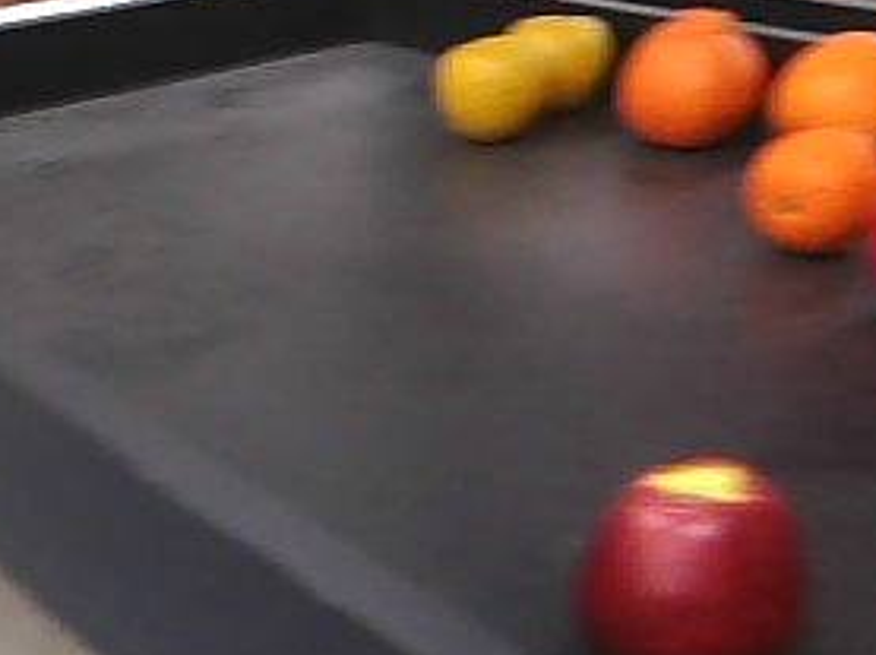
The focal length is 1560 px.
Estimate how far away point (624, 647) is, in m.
0.523
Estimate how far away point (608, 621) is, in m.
0.526
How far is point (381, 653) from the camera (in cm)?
48.3
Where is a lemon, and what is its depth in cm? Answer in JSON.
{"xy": [488, 77], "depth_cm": 116.2}
